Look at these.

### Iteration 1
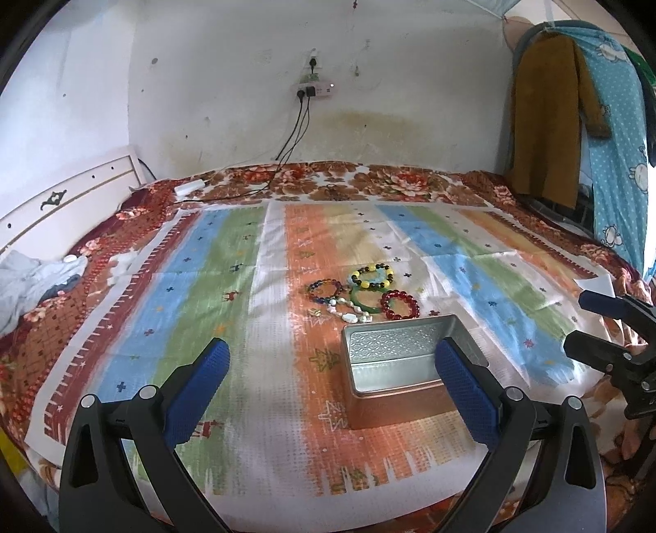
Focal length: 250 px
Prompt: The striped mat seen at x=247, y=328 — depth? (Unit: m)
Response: 0.344 m

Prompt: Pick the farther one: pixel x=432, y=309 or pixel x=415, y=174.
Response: pixel x=415, y=174

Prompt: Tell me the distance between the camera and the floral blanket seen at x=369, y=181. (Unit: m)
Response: 1.066 m


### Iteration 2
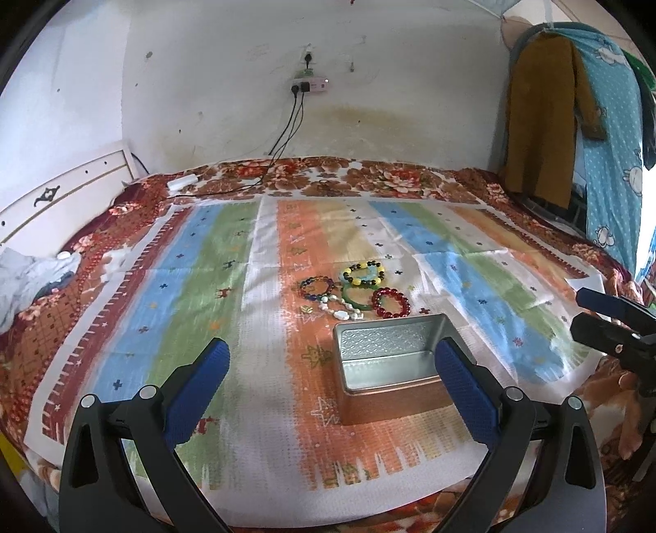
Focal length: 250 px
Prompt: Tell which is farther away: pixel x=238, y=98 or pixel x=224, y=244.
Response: pixel x=238, y=98

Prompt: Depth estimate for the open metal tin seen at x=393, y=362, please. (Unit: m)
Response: 0.307 m


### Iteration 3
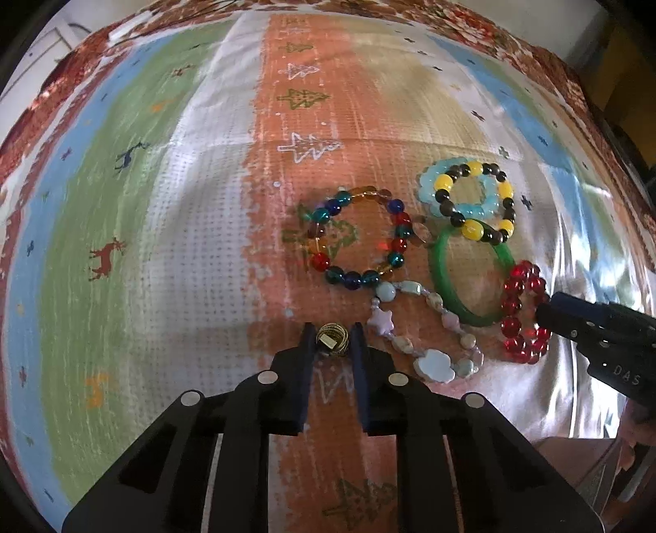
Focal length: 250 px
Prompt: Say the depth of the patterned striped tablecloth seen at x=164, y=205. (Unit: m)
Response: 0.128 m

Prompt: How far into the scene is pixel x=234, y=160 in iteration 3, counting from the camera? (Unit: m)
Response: 0.147 m

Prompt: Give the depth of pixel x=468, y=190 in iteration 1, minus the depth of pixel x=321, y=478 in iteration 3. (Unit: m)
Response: 0.995 m

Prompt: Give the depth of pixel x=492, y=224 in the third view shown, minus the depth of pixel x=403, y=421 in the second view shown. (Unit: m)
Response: -0.074 m

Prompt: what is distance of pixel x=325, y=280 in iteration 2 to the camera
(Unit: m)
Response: 0.465 m

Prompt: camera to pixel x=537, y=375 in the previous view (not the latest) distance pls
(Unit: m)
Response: 0.259 m

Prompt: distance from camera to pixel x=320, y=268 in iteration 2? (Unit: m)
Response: 0.500 m

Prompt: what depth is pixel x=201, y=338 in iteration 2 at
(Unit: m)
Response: 0.318 m

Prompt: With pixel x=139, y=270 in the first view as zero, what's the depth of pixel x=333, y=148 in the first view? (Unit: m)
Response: 0.651 m

